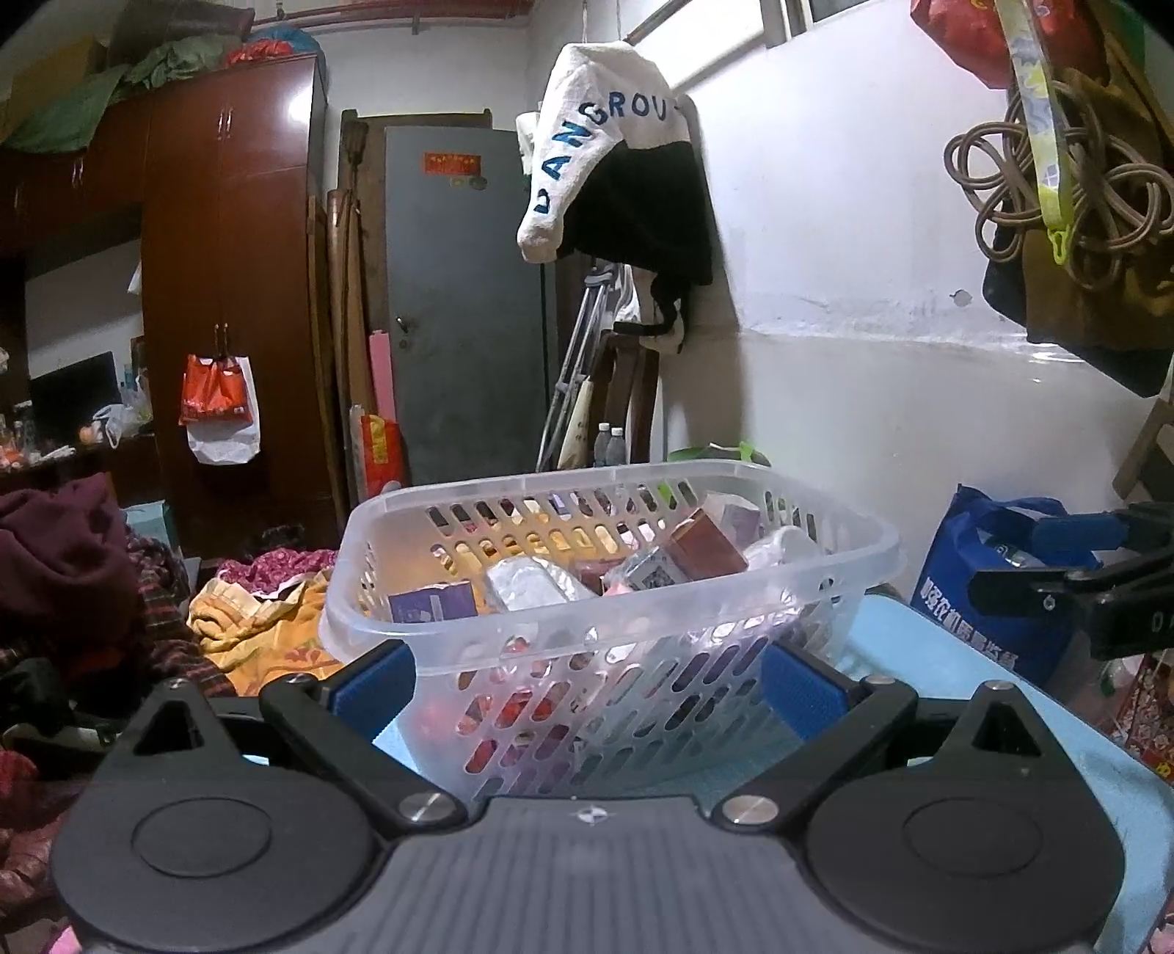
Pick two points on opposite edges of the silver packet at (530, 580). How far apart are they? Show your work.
Real span ~ 4.7 cm
Edge pixels: (487, 587), (572, 575)
Span in the image = sqrt((572 - 487)**2 + (587 - 575)**2) = 86 px
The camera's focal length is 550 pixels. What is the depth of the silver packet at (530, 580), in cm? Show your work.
Depth = focal length * real span / span in the image = 550 * 4.7 / 86 = 30.1 cm
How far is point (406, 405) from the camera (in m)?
2.401
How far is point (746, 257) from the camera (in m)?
1.091
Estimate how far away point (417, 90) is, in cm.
203.6
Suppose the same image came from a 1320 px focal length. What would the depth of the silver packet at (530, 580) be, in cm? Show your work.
Depth = focal length * real span / span in the image = 1320 * 4.7 / 86 = 72.1 cm
